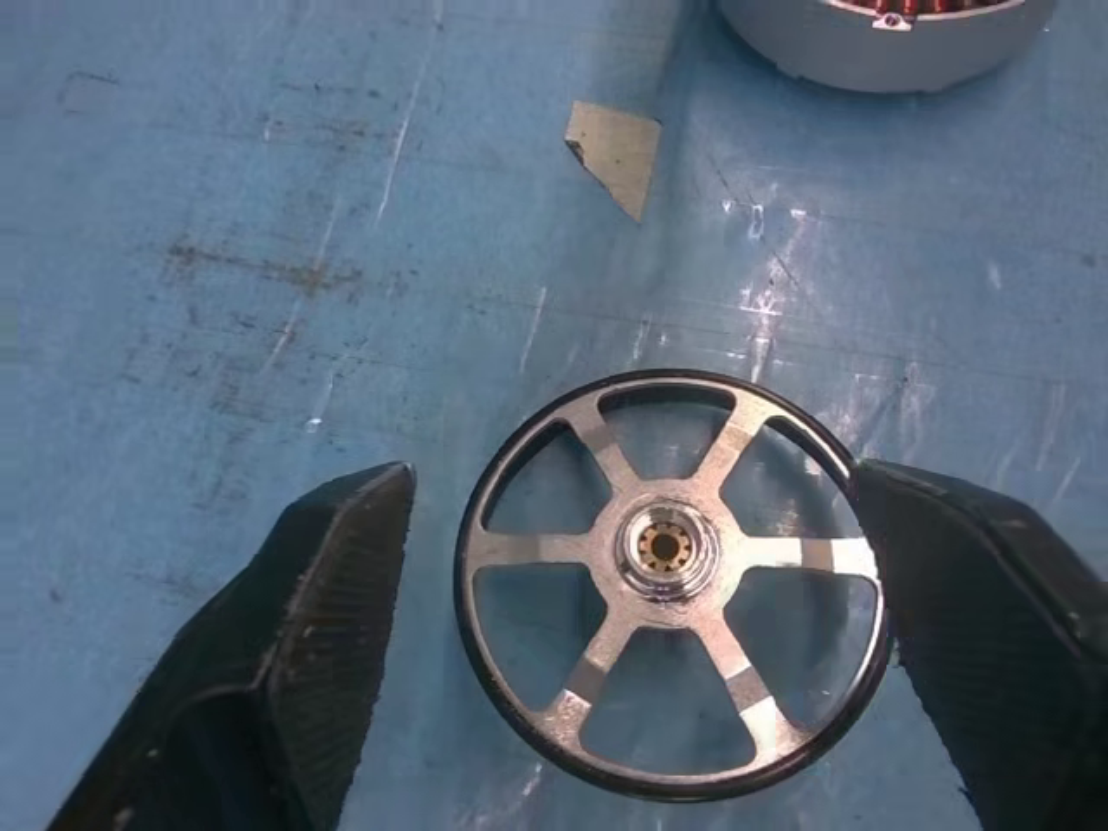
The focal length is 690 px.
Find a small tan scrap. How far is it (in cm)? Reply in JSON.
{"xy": [617, 153], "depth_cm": 18.2}
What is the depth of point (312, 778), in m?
0.07
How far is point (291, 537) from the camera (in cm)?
7.3
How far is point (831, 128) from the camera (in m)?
0.18
